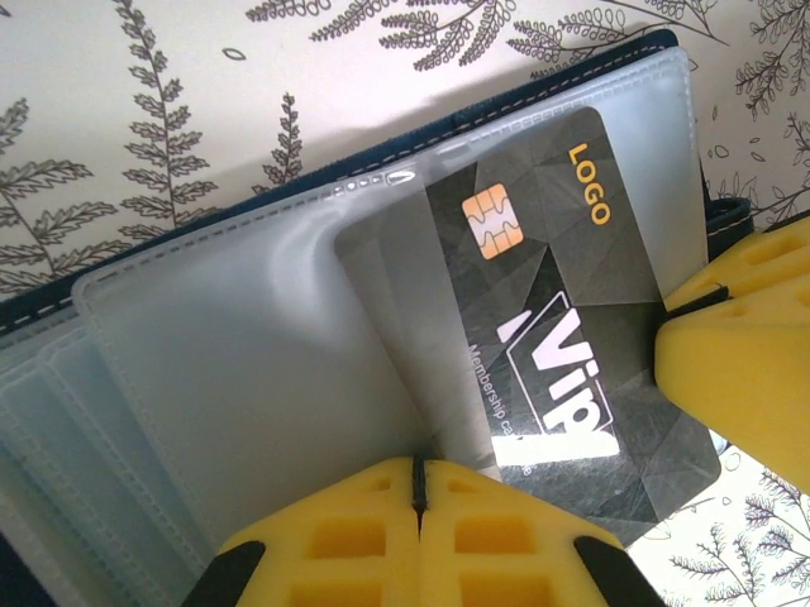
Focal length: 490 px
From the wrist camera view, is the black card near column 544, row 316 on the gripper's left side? no
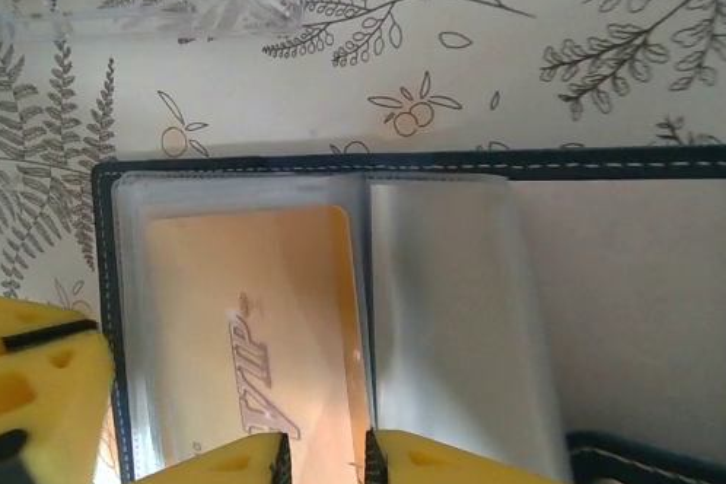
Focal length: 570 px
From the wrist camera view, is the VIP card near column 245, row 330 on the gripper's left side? yes
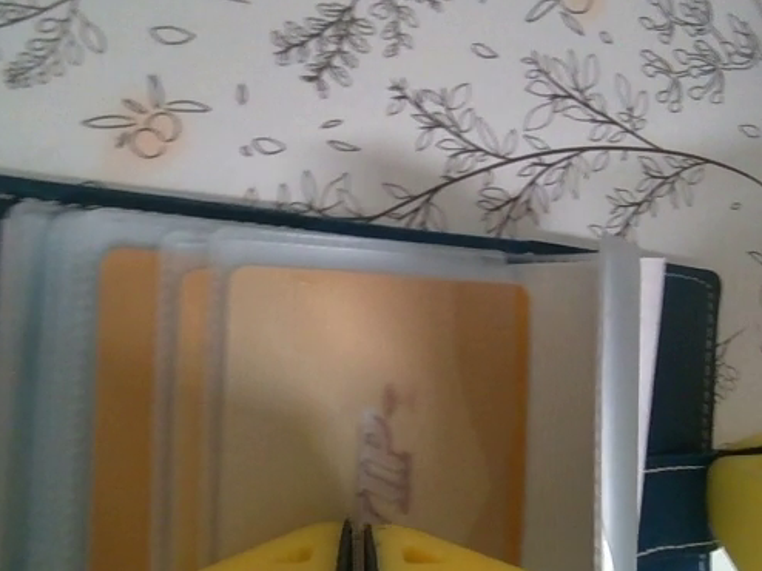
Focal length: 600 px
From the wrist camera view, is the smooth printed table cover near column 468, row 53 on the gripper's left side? no
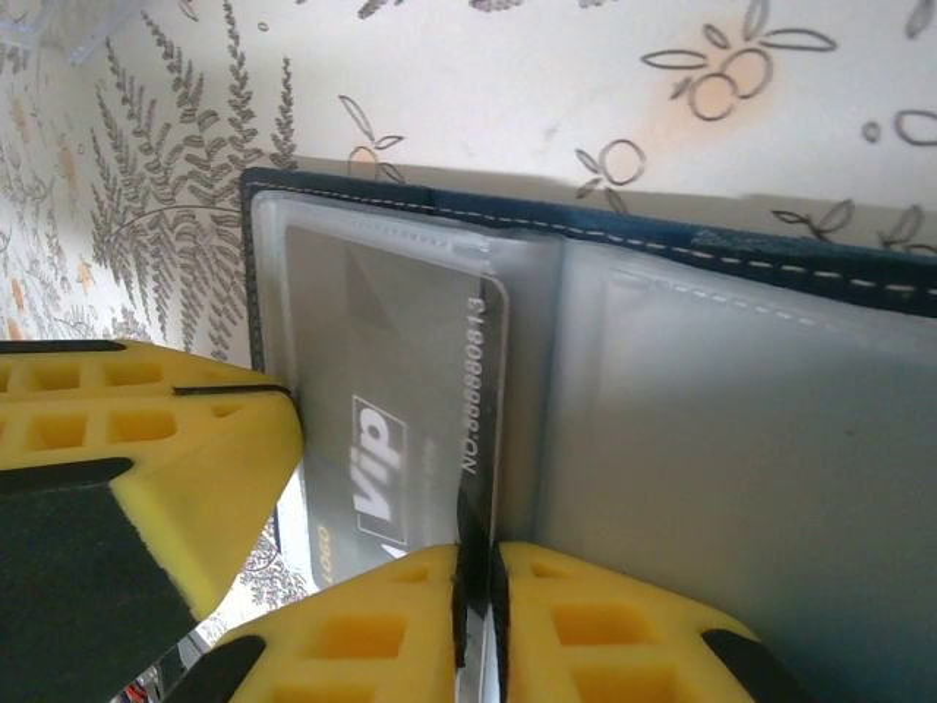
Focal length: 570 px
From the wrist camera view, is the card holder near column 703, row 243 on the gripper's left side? no
